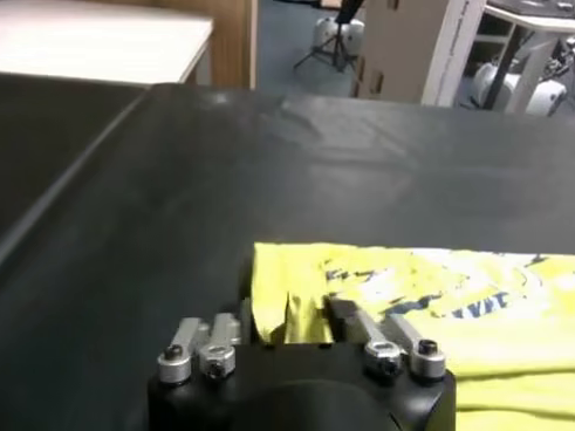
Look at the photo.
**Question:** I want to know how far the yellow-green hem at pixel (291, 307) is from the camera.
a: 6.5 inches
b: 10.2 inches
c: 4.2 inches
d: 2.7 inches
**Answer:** b

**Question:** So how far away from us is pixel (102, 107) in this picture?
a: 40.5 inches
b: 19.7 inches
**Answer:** b

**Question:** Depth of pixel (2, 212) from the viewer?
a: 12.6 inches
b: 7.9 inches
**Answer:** a

